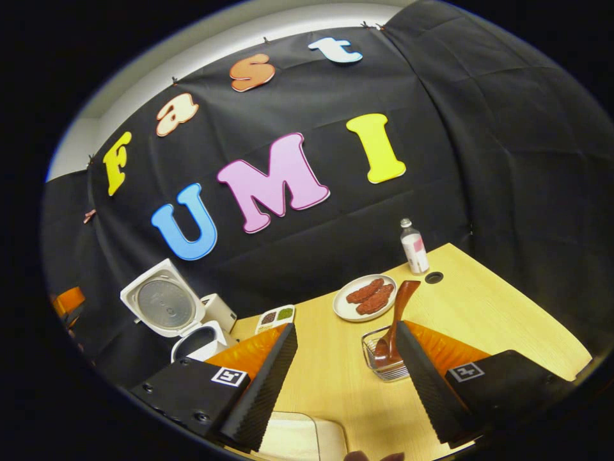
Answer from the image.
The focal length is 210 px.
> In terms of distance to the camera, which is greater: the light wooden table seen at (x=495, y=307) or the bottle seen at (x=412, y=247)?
bottle
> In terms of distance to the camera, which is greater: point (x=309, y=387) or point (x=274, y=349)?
point (x=309, y=387)
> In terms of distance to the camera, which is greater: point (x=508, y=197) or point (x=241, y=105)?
point (x=241, y=105)
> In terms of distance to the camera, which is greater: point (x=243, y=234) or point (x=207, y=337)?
point (x=243, y=234)
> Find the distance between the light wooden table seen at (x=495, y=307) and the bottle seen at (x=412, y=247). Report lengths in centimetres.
30
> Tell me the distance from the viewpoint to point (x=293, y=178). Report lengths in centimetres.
73
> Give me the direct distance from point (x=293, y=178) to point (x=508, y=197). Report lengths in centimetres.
85
